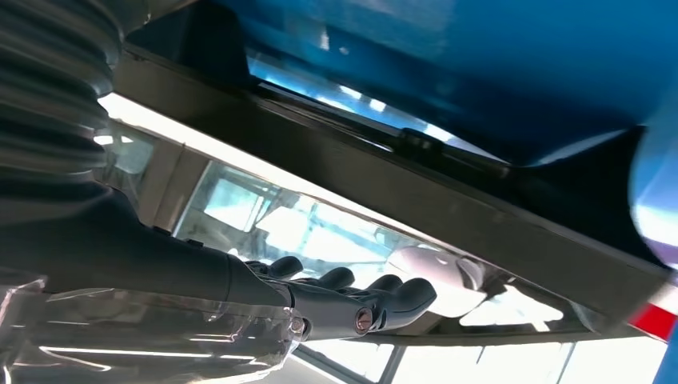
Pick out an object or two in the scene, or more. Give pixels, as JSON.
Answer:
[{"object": "blue shelf", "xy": [496, 71]}]

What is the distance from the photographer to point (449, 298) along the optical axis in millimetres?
793
